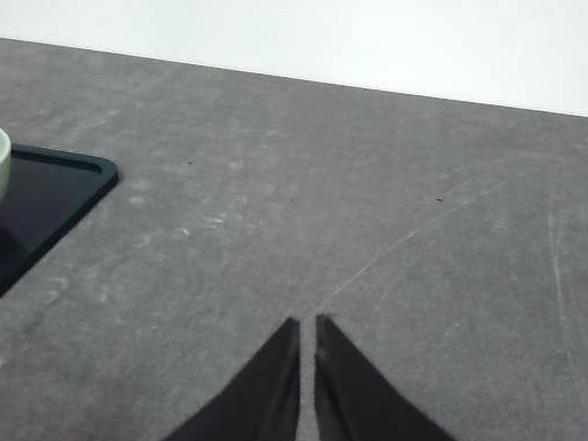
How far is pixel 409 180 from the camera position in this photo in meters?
0.480

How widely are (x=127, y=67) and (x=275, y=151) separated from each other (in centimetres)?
29.8

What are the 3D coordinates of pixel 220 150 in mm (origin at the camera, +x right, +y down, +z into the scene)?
(-70, -67, 497)

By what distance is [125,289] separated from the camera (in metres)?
0.321

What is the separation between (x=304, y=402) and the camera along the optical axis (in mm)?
262

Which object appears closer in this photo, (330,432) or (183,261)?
(330,432)

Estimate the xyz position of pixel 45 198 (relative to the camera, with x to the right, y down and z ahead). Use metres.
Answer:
(-0.185, -0.016, 0.392)

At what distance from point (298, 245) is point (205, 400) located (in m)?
0.144

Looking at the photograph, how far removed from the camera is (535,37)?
0.642 metres

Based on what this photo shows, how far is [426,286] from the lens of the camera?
1.146ft

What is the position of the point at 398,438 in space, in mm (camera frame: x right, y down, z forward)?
(15, 31, 74)

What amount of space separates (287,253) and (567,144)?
1.343 ft

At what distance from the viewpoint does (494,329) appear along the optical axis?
1.047 ft

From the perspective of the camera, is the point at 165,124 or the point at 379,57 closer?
the point at 165,124

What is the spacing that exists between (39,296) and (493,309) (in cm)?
28.0

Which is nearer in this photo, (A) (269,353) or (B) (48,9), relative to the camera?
(A) (269,353)

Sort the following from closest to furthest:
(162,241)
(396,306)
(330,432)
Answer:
(330,432) → (396,306) → (162,241)

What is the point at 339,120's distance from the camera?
23.41 inches

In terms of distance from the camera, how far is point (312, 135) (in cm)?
55.1

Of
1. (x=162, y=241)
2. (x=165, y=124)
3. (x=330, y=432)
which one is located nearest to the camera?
(x=330, y=432)

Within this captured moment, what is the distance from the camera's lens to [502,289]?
0.354 metres

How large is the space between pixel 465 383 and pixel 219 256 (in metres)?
0.175

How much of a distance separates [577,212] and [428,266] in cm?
18.3
